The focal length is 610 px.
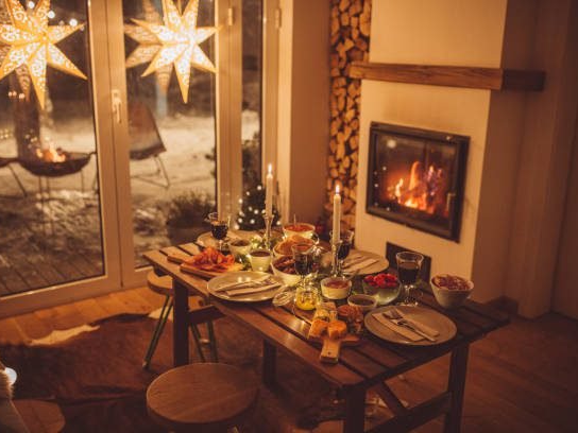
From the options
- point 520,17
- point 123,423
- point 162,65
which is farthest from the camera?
point 162,65

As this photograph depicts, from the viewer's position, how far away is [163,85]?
3859mm

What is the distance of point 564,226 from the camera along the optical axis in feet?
11.8

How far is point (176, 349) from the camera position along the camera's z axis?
2745mm

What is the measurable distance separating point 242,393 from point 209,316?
0.80 metres

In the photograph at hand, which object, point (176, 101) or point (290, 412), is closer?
point (290, 412)

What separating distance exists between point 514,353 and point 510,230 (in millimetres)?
753

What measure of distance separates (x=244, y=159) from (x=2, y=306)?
1841 millimetres

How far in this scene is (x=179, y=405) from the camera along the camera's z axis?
76.8 inches

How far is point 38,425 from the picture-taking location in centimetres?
261

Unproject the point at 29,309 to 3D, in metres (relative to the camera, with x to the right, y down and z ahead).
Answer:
(-1.55, 0.56, 3.66)

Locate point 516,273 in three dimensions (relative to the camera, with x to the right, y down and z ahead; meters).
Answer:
(1.35, 0.34, 3.66)

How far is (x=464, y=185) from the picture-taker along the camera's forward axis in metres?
3.44

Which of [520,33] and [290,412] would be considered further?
[520,33]

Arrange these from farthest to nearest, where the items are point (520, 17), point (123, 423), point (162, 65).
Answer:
point (162, 65), point (520, 17), point (123, 423)

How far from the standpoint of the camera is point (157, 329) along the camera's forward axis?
3071 mm

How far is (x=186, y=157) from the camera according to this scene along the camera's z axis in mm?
4100

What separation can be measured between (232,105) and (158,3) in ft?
2.65

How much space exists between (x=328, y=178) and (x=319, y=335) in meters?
2.77

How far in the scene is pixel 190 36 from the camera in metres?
3.83

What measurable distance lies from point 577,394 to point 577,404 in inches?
3.6

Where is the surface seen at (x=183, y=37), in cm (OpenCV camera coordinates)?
(-65, -111, 380)

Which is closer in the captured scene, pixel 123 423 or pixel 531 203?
pixel 123 423
